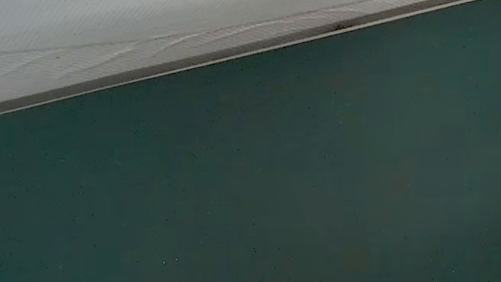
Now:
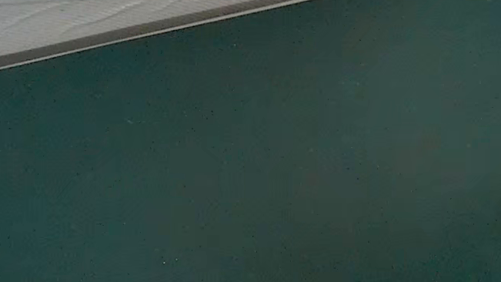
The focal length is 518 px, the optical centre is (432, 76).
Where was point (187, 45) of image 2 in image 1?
[177, 88]
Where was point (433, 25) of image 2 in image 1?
[414, 66]
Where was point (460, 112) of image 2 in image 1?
[440, 148]
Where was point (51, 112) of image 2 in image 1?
[43, 155]
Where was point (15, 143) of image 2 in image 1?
[7, 186]
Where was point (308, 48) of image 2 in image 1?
[293, 90]
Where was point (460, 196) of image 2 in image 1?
[440, 229]
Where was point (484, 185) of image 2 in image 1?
[464, 218]
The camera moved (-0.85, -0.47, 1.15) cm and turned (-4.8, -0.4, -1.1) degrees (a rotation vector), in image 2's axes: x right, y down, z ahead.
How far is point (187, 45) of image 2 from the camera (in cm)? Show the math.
In image 1: (177, 88)
Lens distortion: small
Without the rotation = (177, 88) rotated by (4.8, 0.4, 1.1) degrees = (181, 40)
Shift in x = 181 - 187 = -6 px, too small to triangulate
Estimated depth ~ 26.6 cm
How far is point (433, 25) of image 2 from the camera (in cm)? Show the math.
In image 1: (414, 66)
Lens distortion: small
Without the rotation = (414, 66) rotated by (4.8, 0.4, 1.1) degrees = (418, 22)
Shift in x = 418 - 433 = -15 px
Pixels from centre = 418 - 432 = -14 px
Depth = (focal length * move right - pixels from centre * move ahead) / shift = (518 * (-0.85) - (-14) * 1.15) / (-15) = (-440.3 - (-16.1)) / (-15) = -424.2 / (-15) = 28.3 cm
